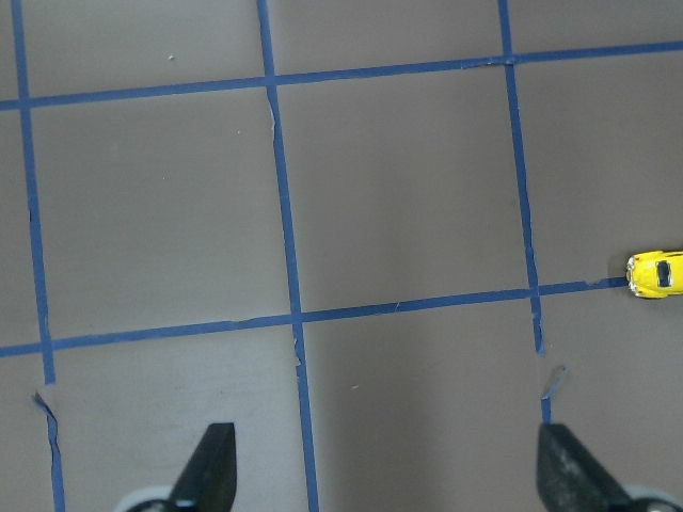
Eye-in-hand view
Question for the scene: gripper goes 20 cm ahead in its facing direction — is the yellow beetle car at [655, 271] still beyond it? Yes
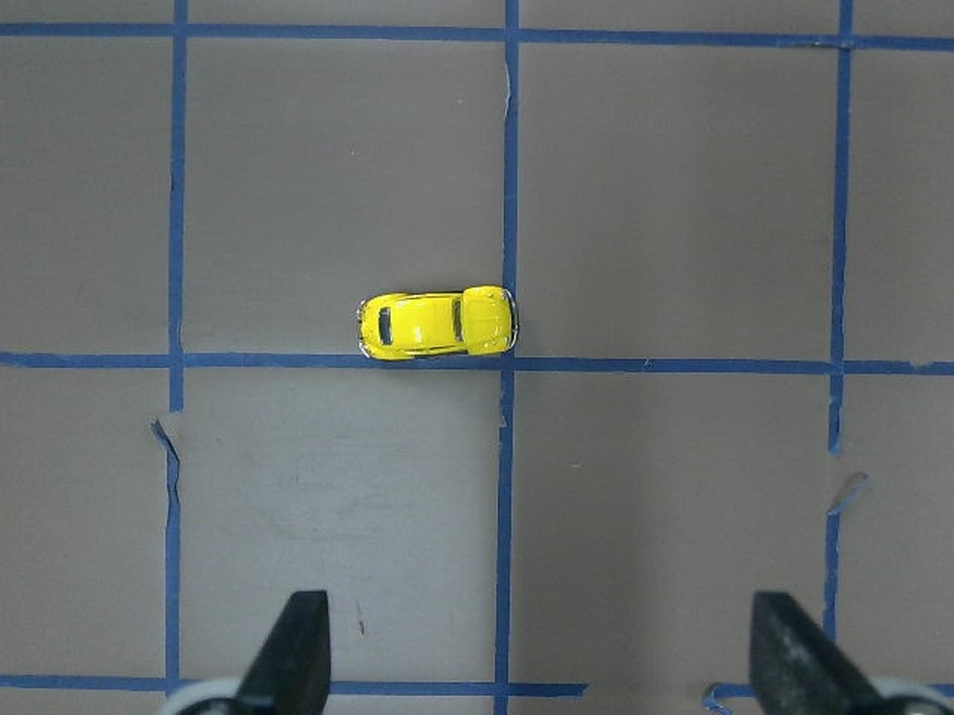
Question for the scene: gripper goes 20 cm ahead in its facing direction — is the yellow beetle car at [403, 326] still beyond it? Yes
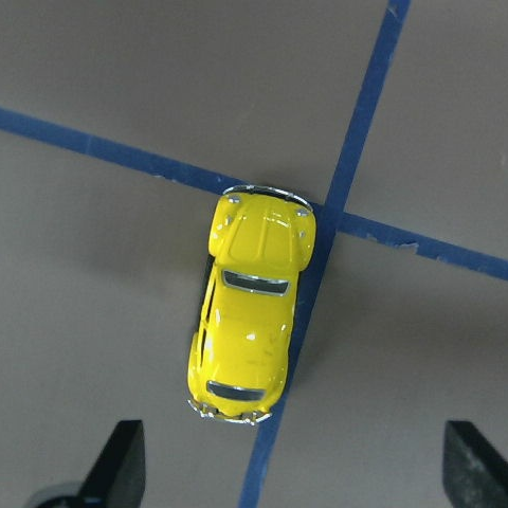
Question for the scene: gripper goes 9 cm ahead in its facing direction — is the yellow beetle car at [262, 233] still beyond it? No
